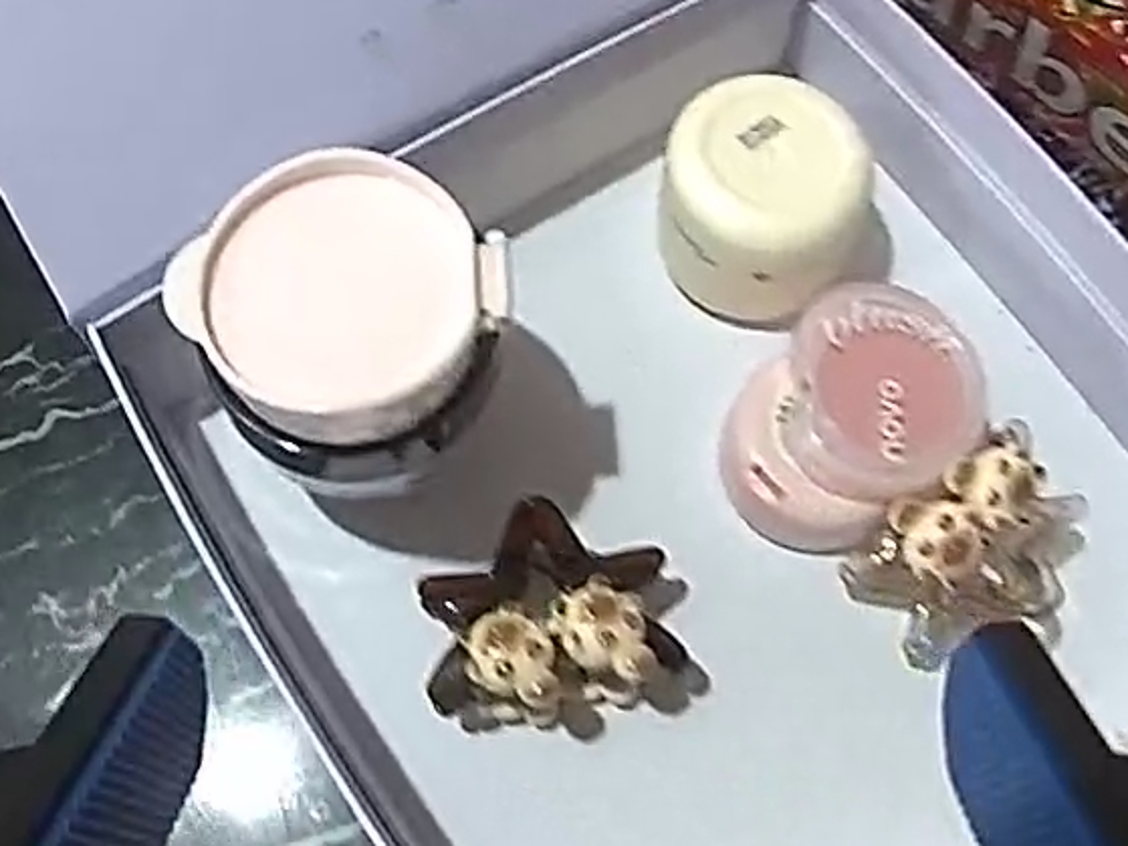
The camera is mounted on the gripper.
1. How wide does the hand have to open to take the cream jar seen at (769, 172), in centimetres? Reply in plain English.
My estimate is 5.2 cm.
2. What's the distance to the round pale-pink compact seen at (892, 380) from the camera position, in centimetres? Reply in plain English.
It's roughly 29.5 cm from the lens.
